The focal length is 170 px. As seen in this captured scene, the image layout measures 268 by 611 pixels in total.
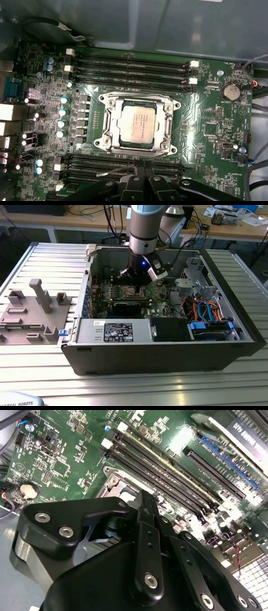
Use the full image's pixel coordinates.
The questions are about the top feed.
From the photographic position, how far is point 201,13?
0.124m

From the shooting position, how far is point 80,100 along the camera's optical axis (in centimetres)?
20.0

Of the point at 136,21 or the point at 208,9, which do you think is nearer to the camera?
the point at 208,9

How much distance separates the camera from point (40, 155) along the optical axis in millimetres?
203

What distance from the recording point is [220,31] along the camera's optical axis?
0.482ft

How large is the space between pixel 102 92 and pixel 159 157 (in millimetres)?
106

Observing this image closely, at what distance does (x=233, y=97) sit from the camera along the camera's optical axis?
0.203 meters

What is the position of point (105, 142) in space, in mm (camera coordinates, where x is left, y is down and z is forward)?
(34, 47, 198)

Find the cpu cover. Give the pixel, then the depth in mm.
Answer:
(110,126), 201 mm

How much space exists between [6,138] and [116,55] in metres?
0.161

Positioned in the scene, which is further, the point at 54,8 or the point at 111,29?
the point at 111,29

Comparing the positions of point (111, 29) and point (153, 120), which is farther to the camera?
point (153, 120)

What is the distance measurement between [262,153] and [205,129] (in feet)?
0.296

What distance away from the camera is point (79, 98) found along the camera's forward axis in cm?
20.6

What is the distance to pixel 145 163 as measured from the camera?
0.201m

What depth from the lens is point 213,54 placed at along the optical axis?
0.200 meters

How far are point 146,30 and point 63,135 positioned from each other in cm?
15.2

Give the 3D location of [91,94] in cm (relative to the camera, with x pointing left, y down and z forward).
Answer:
(5.3, -1.0, 20.7)
